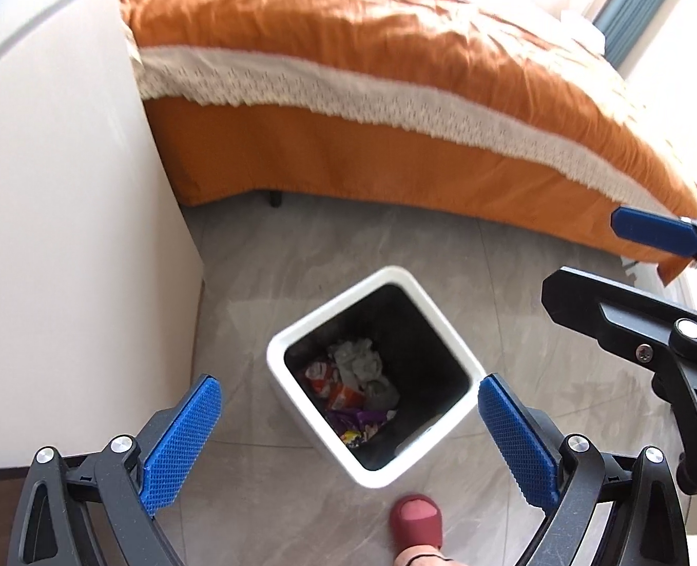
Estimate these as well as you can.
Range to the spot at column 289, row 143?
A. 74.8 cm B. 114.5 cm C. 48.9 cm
C.
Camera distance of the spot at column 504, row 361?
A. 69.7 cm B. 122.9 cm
A.
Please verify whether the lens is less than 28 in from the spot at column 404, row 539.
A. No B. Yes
B.
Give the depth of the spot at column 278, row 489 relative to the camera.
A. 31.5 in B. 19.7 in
B.
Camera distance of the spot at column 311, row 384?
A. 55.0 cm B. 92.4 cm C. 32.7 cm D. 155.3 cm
A.
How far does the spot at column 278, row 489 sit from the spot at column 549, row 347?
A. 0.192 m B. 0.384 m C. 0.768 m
C.
